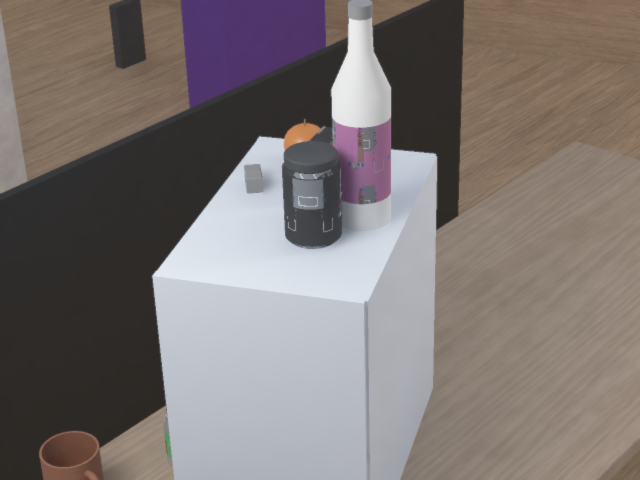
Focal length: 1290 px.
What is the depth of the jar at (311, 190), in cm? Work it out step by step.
Real span ~ 13.7 cm
Endpoints: (310, 141), (313, 248)
Apparent span = sqrt((313 - 310)**2 + (248 - 141)**2) = 107 px
Depth = focal length * real span / apparent span = 1290 * 13.7 / 107 = 165.2 cm
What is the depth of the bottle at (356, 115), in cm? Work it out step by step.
Real span ~ 7.4 cm
Endpoints: (332, 115), (390, 115)
Apparent span = 390 - 332 = 58 px
Depth = focal length * real span / apparent span = 1290 * 7.4 / 58 = 164.6 cm
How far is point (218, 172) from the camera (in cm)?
250.1
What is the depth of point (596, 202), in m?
2.651
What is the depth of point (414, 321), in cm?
187.7
